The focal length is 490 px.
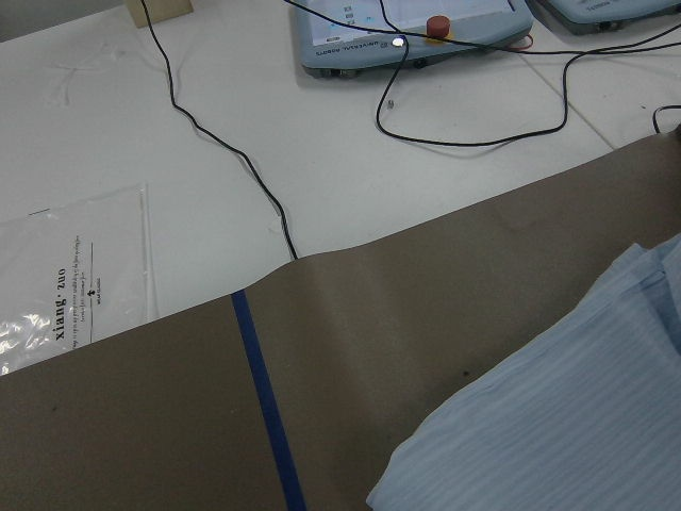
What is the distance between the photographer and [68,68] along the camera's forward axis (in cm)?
73.2

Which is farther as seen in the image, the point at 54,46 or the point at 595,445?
the point at 54,46

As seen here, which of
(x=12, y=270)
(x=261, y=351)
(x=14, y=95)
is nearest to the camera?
(x=261, y=351)

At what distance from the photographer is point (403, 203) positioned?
519mm

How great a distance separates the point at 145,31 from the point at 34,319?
0.497 m

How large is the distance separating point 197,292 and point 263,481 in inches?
9.59

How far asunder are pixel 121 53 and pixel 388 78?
409mm

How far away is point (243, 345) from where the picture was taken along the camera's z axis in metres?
0.331

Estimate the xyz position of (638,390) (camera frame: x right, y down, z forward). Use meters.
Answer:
(0.176, 0.078, 0.292)

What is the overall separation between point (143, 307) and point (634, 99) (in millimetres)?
580

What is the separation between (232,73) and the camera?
26.70 inches

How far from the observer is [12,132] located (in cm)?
66.1

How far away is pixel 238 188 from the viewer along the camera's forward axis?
557mm

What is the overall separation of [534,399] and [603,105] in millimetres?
423

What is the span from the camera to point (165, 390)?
12.58 inches

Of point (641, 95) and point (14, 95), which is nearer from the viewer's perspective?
point (641, 95)

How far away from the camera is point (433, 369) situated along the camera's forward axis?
0.309m

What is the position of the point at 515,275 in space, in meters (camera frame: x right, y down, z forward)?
(0.119, 0.012, 0.339)

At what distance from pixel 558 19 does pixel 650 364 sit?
52.8 cm

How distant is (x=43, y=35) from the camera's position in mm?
791

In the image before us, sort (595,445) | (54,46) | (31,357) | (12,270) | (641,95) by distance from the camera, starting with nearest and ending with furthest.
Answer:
(595,445), (31,357), (12,270), (641,95), (54,46)

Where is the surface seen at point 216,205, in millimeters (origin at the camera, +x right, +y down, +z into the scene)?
(-137, -58, 546)

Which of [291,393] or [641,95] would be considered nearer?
[291,393]
